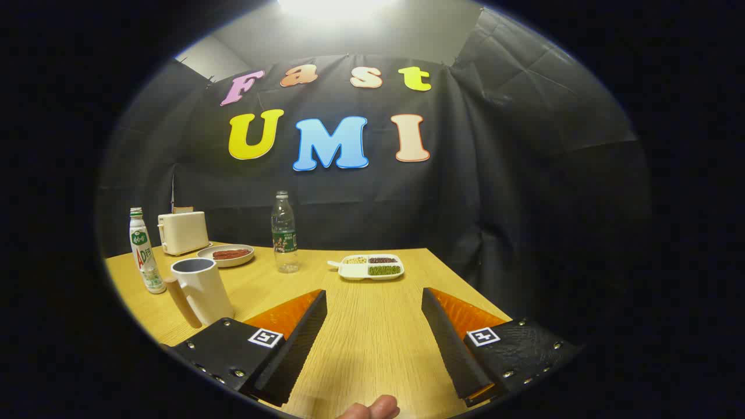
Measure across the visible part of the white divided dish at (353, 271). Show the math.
Actual size ≈ 15.0 cm
Opposite edges: (338, 268), (403, 266)
Apparent size = √((403 - 338)² + (268 - 266)²) = 65 px
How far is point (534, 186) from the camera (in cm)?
60.0
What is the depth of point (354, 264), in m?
0.435
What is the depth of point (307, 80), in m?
0.781
